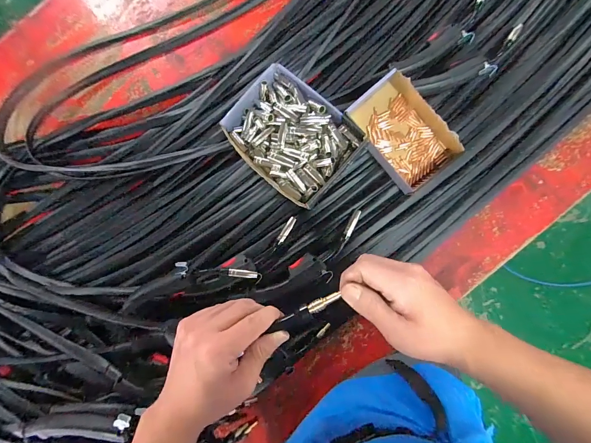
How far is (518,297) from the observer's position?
126.5 centimetres

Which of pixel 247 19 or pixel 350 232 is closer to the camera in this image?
pixel 350 232

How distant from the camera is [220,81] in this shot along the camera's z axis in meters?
0.687

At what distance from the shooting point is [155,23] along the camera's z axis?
0.751 m

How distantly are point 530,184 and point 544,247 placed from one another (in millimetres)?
841

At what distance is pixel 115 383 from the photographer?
0.553 m

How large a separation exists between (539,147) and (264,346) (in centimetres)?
67.4

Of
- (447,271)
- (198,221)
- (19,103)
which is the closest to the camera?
(447,271)

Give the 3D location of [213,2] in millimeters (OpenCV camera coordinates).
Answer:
(-206, -549, 742)

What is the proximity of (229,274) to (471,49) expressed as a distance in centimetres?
64.5

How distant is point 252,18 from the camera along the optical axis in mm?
733

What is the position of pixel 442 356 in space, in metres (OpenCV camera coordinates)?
(0.132, 0.121, 0.280)

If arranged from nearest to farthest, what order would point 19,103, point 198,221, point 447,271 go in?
point 447,271, point 198,221, point 19,103

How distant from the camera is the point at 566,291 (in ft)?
4.003

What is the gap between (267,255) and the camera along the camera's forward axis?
0.602 m

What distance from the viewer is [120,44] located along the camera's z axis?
754mm

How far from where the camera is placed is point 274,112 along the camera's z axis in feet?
1.967

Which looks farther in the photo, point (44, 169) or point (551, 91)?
point (44, 169)

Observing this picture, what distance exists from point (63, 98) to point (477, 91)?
3.035 feet

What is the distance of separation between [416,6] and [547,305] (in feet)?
4.047

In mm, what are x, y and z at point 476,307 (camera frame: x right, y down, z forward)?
(751, 356, 1286)

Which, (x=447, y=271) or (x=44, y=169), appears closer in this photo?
(x=447, y=271)

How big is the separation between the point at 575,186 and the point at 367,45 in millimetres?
524
